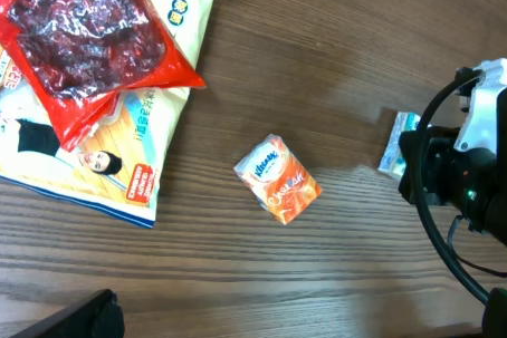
Q1. how wide the small orange pack at 271,172 is? (in cm) A rough figure will do. Answer in JSON.
A1. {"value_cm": 5}

Q2. how long the small orange pack at 271,172 is? (in cm) A rough figure will do. Answer in JSON.
A2. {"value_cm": 7}

Q3. Depth-wise, the small orange pack at 271,172 or the red bag at 77,28: which comes first? Answer in JSON.
A3. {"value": "red bag"}

